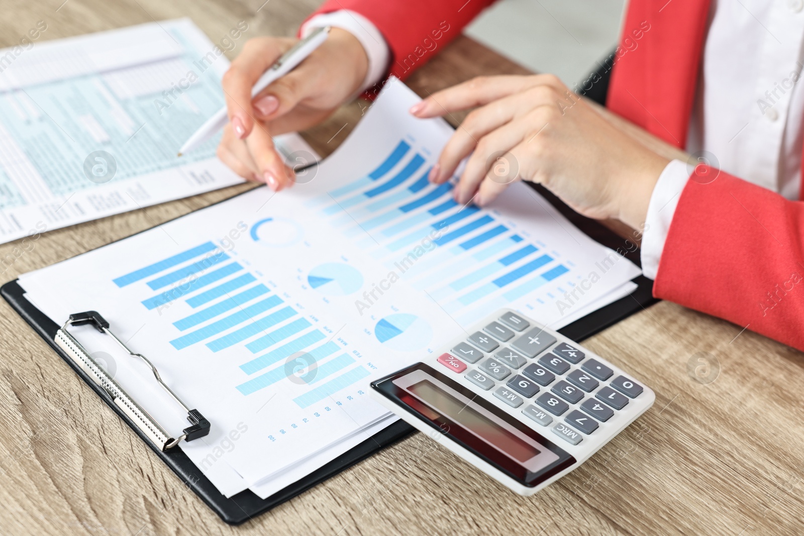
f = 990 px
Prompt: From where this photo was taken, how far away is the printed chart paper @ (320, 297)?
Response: approximately 0.538 m

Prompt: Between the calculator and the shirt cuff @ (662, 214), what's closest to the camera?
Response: the calculator

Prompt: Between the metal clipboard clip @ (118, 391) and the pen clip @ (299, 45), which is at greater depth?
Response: the pen clip

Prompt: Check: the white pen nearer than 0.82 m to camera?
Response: yes

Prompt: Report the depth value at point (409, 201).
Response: approximately 0.625 m

